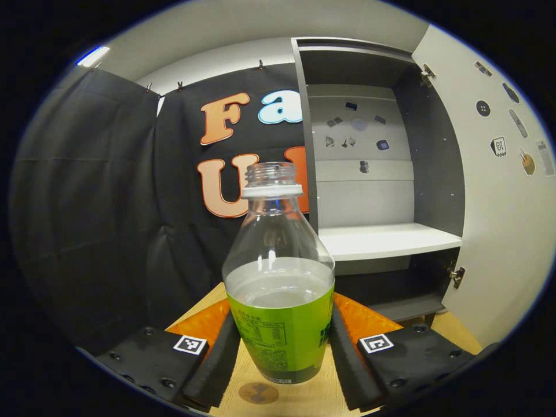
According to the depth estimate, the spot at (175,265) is 836 mm from the camera.
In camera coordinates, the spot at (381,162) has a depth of 535 mm.
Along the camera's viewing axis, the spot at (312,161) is 310 mm out.
